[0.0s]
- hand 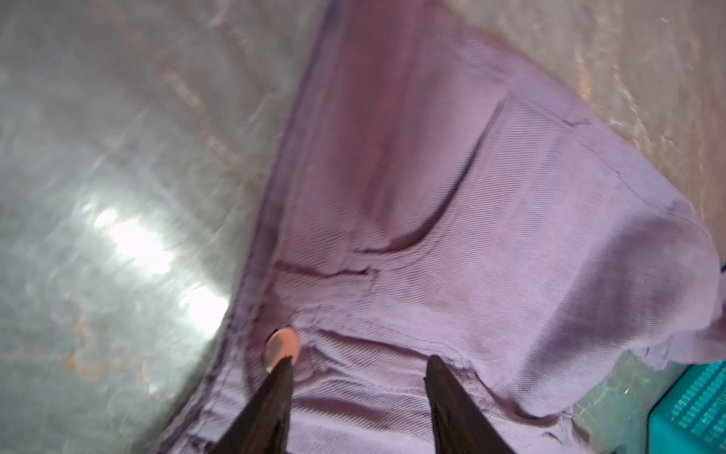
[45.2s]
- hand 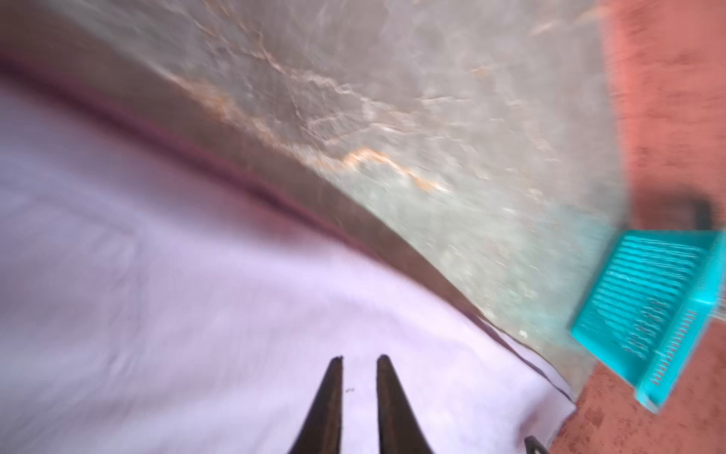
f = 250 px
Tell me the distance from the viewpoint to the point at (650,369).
approx. 33.3 centimetres
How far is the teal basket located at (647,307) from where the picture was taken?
approx. 36.8 centimetres
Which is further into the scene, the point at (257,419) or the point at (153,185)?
the point at (257,419)
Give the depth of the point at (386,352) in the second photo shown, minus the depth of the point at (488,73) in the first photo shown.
8.9 centimetres
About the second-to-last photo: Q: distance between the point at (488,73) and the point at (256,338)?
approx. 16.2 centimetres
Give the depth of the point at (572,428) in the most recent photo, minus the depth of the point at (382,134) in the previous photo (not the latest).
53.1 centimetres
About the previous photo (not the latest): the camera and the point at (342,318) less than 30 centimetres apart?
yes
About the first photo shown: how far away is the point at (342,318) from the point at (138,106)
approx. 11.5 centimetres
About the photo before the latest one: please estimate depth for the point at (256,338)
approx. 11.2 centimetres
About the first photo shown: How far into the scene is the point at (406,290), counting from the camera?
approx. 13.9 centimetres
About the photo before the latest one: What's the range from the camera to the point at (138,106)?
approx. 9.0 centimetres
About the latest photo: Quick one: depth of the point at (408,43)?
approx. 15.8 centimetres
